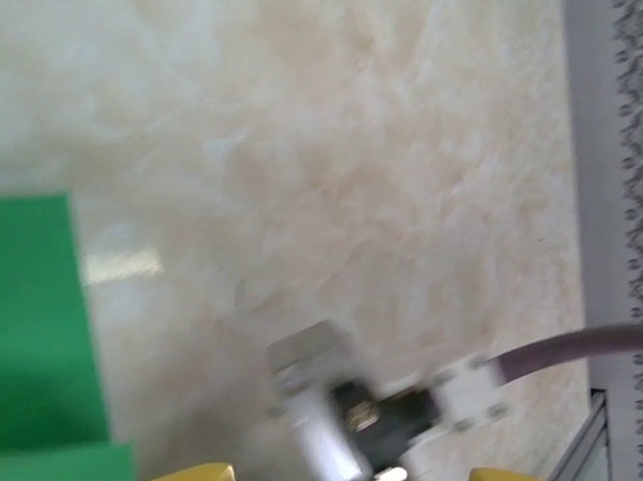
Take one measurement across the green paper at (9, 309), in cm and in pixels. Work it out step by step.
Actual size ≈ 6.9 cm
Edge pixels: (5, 199), (16, 450)
Size in pixels = √((16 - 5)² + (450 - 199)²) = 251 px
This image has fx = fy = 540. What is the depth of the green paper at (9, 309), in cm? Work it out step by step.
Distance = focal length · actual size / size in pixels = 540 · 6.9 / 251 = 14.8 cm
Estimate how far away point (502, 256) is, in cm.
41.9
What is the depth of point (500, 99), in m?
0.42
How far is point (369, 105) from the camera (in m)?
0.28
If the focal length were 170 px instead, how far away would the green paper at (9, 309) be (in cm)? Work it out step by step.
Distance = focal length · actual size / size in pixels = 170 · 6.9 / 251 = 4.7 cm
